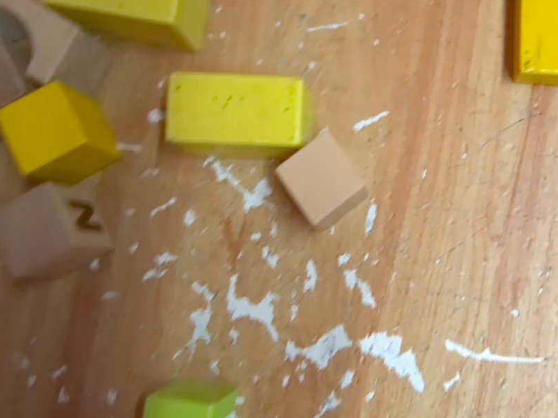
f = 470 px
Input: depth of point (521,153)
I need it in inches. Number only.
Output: 8.5
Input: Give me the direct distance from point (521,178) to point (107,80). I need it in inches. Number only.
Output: 8.4
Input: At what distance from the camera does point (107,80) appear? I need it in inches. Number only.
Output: 10.6
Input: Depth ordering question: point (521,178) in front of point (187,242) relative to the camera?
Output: yes
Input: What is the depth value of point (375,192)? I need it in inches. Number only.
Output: 9.1
